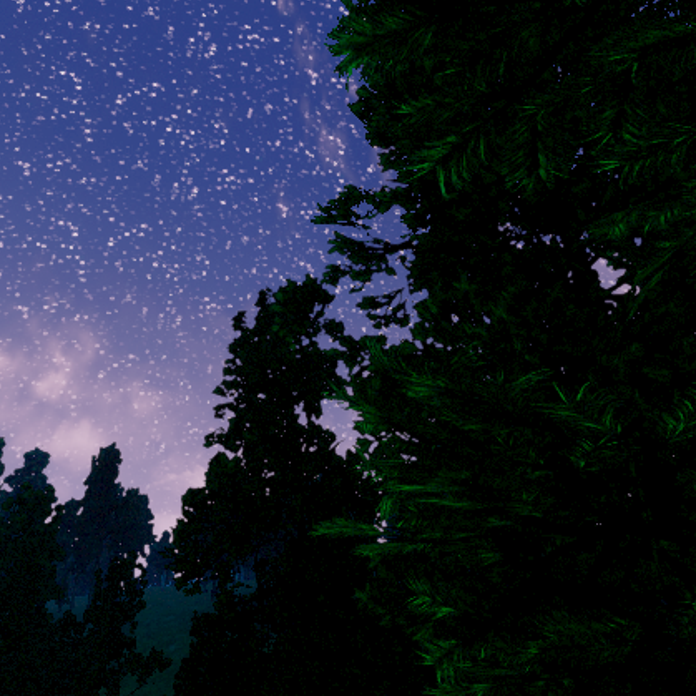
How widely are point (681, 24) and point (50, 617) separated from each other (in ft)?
309

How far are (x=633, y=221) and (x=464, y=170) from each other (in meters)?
1.76

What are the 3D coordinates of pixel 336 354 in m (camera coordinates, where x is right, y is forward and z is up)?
(-0.32, 14.10, -0.17)

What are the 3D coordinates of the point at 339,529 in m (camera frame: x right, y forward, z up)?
(-0.05, 3.02, -1.02)

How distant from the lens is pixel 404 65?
8.39 ft

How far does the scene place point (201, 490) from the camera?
3844 centimetres

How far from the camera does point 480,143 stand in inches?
86.4

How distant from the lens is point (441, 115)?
2.37 m

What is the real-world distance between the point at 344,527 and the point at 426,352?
4.69 metres

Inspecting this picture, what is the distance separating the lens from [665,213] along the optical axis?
327 centimetres

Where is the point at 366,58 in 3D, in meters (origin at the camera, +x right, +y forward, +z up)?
(0.09, 2.54, 1.40)

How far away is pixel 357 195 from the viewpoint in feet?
45.5

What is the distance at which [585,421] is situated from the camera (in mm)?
2089

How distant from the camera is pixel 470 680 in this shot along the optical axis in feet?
95.5

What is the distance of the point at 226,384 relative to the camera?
45.4m
